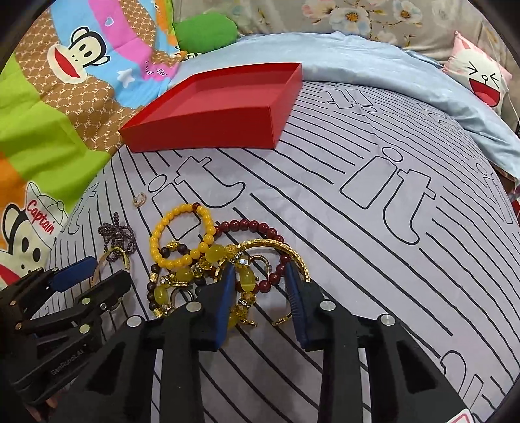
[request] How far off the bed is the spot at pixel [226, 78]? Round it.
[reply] 1 inch
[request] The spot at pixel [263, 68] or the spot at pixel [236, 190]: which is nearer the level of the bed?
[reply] the spot at pixel [236, 190]
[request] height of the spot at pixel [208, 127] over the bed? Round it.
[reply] 1 inch
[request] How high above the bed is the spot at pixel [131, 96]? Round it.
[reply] 2 inches
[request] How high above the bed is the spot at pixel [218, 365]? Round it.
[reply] 0 inches
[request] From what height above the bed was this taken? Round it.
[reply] 5 inches
